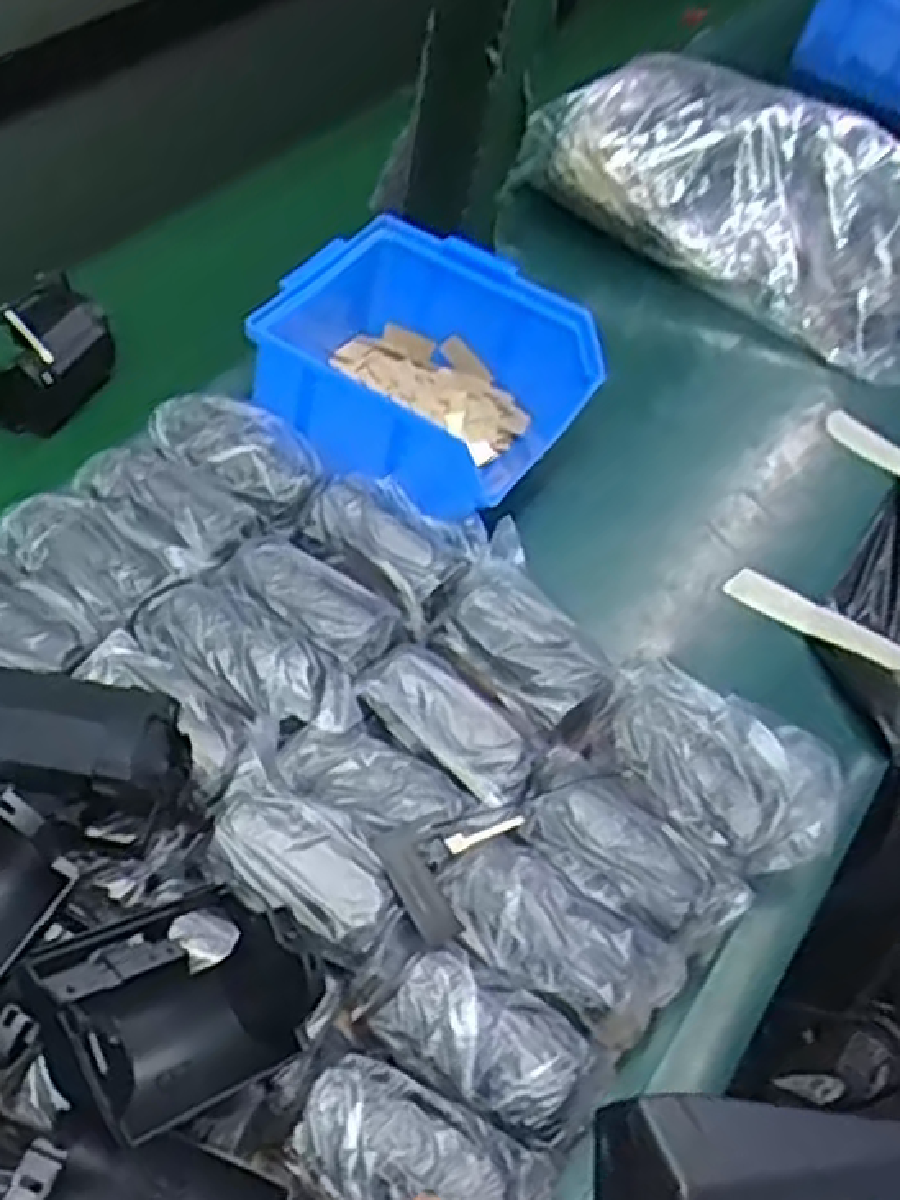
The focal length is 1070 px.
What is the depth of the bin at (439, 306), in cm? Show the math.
Endpoints: (315, 253), (540, 462)
Real size ≈ 14.3 cm
Size in the image = √((540 - 315)² + (462 - 253)²) = 307 px
Depth = focal length · real size / size in the image = 1070 · 14.3 / 307 = 49.8 cm
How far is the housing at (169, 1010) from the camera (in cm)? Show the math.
Endpoints: (49, 1075), (322, 972)
Real size ≈ 7.9 cm
Size in the image = √((322 - 49)² + (1075 - 972)²) = 292 px
Depth = focal length · real size / size in the image = 1070 · 7.9 / 292 = 28.9 cm
